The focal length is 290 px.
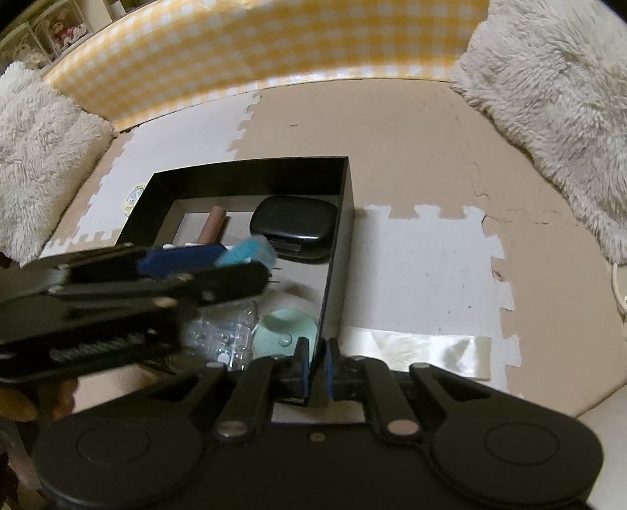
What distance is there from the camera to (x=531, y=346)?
18.6 centimetres

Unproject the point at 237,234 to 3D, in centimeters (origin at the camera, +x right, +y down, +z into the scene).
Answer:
(-8.2, -3.7, 27.8)

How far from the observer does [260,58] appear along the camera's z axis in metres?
0.37

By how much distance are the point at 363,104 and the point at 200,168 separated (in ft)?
0.82

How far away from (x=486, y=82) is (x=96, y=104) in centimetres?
72.2

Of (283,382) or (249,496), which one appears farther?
(283,382)

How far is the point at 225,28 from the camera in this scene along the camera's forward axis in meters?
0.30

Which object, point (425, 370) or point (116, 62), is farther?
point (116, 62)

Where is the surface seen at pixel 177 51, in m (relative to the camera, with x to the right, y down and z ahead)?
(-0.233, -0.358, 0.332)

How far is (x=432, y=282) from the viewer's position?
227 millimetres

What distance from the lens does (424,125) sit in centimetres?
31.9

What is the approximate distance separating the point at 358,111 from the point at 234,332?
31.6 centimetres

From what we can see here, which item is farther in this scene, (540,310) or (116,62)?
(116,62)

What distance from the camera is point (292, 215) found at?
0.24 m

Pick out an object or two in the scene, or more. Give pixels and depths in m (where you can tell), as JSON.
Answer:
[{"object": "mint green lid", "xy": [284, 334], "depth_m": 0.202}, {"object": "brown cylinder", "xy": [212, 230], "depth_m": 0.270}, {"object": "clear plastic container", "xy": [223, 334]}, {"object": "black case", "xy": [294, 228], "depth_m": 0.233}, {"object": "yellow checked barrier", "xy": [274, 43], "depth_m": 0.343}, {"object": "shiny strip", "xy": [415, 349], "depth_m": 0.203}]

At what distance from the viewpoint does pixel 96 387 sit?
0.23 metres

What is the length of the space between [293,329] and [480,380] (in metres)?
0.14

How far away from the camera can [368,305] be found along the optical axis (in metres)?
0.23
